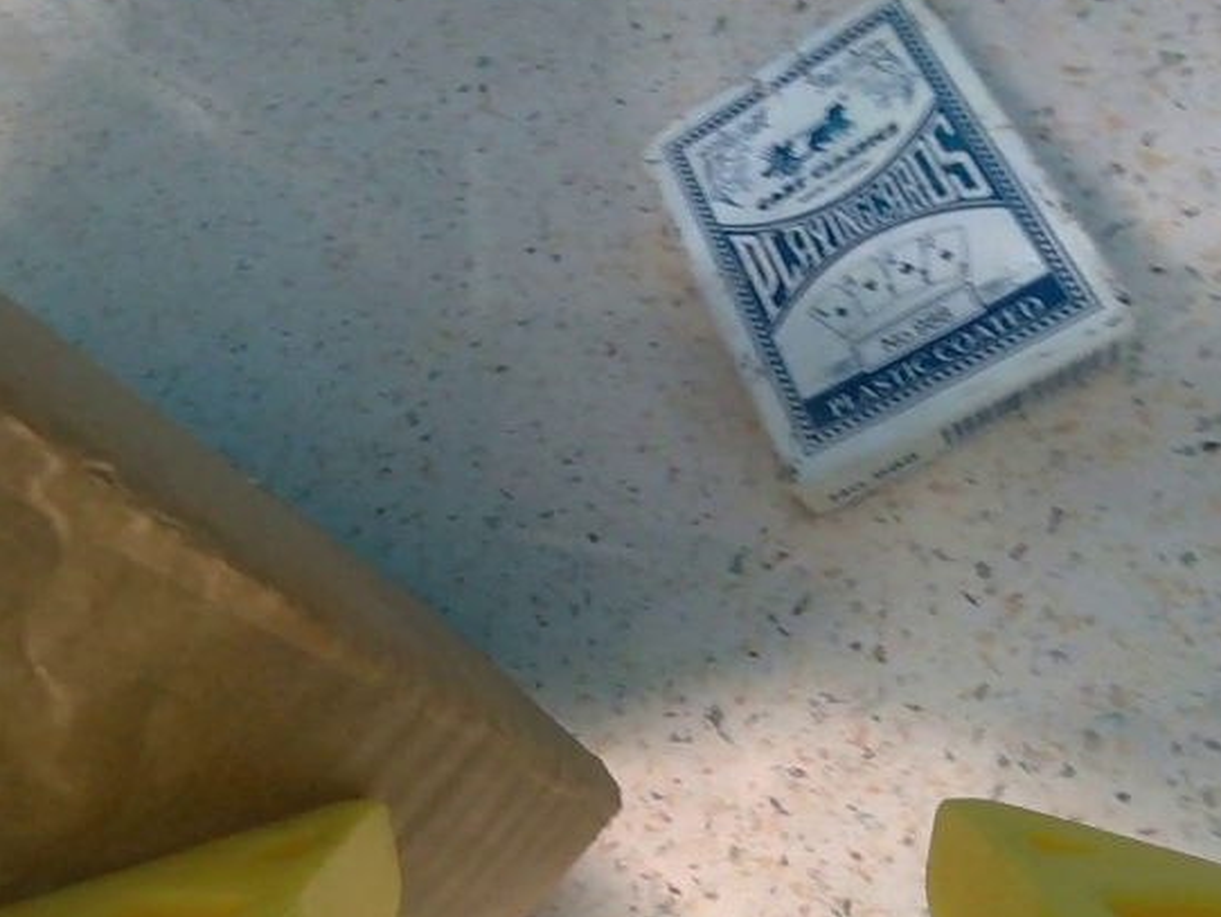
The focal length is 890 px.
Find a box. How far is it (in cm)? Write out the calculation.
Position in the image: (902, 282)
Edge pixels: (719, 324), (1033, 158)
Apparent span = sqrt((1033 - 719)**2 + (324 - 158)**2) = 355 px
Actual span ~ 6.4 cm
Distance from the camera = focal length * actual span / apparent span = 890 * 6.4 / 355 = 16.0 cm
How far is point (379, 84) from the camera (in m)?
0.264
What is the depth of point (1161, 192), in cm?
16.5
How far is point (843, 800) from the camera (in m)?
0.163
